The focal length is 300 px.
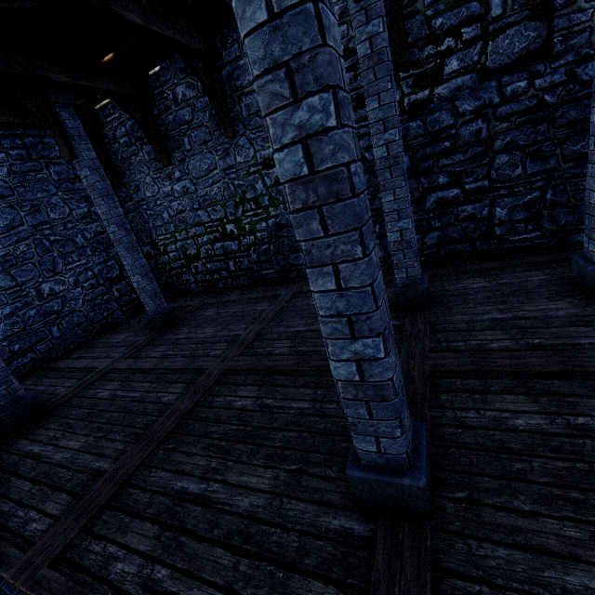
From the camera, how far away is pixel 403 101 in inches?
233

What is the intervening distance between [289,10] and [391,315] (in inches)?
168

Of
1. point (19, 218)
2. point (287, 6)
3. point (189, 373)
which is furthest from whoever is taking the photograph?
point (19, 218)

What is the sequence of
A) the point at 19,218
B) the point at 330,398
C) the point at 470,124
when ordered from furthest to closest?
the point at 19,218
the point at 470,124
the point at 330,398

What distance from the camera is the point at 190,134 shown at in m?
7.88

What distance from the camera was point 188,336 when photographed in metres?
6.62

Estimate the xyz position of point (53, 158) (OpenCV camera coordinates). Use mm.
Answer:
(-6736, -3836, 8211)

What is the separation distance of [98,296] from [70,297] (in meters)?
0.74

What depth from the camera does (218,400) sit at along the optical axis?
4.07m

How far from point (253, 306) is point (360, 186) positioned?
5965mm

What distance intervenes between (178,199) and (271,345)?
615 centimetres

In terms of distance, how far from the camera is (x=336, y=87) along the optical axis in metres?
1.29

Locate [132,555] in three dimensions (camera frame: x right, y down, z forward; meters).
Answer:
(-1.35, 2.10, 2.43)

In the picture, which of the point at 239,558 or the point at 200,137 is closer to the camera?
the point at 239,558

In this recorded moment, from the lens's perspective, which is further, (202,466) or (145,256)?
(145,256)

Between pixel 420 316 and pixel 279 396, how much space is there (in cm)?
245

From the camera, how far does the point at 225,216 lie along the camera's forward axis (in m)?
8.55

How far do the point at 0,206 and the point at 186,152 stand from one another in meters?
4.56

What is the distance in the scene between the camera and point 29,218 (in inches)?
299

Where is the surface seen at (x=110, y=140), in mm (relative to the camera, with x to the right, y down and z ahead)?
(-5603, -4686, 8898)

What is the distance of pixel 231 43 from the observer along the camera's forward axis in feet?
21.7

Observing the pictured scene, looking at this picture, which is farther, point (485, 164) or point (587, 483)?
point (485, 164)

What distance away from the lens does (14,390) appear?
4883 millimetres
